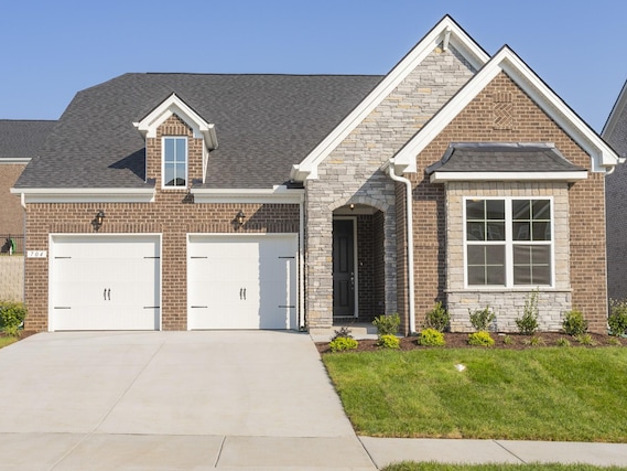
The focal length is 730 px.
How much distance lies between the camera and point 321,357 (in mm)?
12852

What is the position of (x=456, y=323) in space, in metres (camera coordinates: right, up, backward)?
(2.81, -1.73, -14.37)

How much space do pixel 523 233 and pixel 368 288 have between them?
5.16m

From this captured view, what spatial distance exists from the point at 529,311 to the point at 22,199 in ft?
36.7

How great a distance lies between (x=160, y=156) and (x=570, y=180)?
9.01 meters

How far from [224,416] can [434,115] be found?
27.3 feet

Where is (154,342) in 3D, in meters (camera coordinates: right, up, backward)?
(-3.18, -2.14, -14.63)

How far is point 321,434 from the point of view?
341 inches

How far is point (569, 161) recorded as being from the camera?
15.0 metres

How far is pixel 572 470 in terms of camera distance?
718cm

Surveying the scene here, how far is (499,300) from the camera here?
567 inches

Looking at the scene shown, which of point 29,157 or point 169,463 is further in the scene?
point 29,157

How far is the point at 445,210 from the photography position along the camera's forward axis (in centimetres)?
1462

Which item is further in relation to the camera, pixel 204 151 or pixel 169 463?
pixel 204 151

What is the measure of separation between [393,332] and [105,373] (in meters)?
5.63

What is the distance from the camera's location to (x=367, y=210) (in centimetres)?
1802

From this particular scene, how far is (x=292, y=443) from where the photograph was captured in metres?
8.20

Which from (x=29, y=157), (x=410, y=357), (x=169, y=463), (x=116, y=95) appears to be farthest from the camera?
(x=29, y=157)

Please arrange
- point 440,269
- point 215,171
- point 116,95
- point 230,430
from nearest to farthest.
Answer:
1. point 230,430
2. point 440,269
3. point 215,171
4. point 116,95

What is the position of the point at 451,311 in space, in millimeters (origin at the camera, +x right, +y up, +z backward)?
(2709, -1495, -14389)

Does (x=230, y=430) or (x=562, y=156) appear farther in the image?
(x=562, y=156)

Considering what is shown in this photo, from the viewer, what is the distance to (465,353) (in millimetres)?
12295

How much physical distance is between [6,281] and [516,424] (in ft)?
88.5
